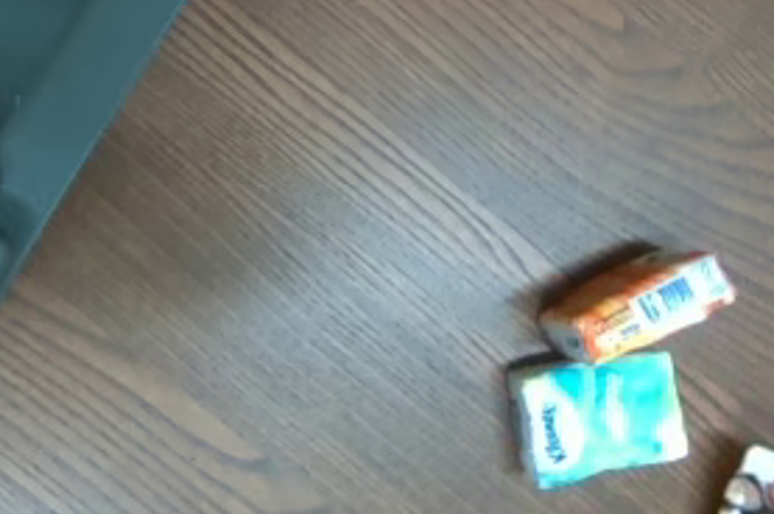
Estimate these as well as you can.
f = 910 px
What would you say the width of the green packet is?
4.9 centimetres

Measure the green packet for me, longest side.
7.5 centimetres

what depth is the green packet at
42.5 centimetres

